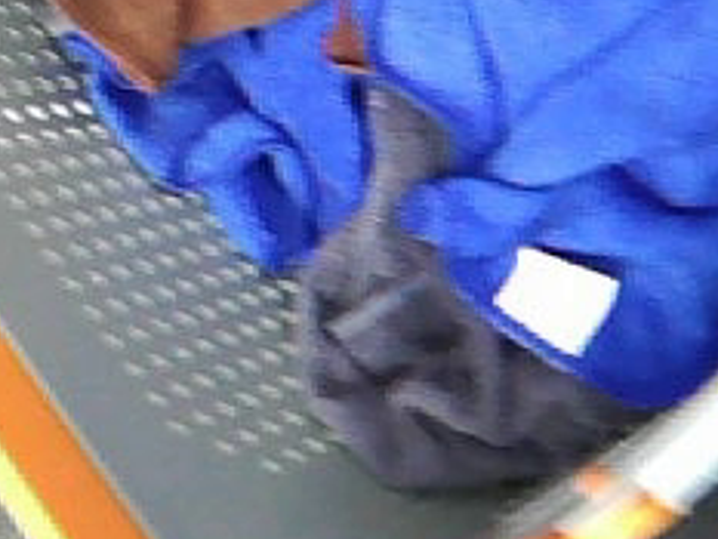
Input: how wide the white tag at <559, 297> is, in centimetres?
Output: roughly 2.9 cm
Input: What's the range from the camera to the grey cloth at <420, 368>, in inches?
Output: Close to 17.2 in.
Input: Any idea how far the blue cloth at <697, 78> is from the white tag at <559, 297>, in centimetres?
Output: Looks like 7.1 cm.
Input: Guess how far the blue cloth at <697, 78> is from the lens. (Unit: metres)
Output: The camera is 0.375 m from the blue cloth at <697, 78>.
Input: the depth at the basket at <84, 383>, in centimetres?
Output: Estimated at 39.6 cm.
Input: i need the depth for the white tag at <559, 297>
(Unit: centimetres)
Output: The white tag at <559, 297> sits about 40.6 cm away.
